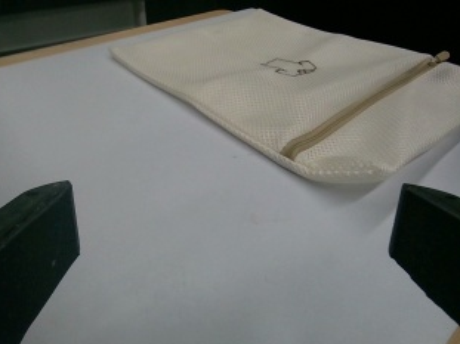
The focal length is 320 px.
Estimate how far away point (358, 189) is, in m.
0.257
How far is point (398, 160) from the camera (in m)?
0.263
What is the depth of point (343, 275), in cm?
19.9
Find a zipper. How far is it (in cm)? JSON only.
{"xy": [305, 140], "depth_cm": 28.1}
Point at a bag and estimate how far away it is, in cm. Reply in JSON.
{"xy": [340, 102], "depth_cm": 33.3}
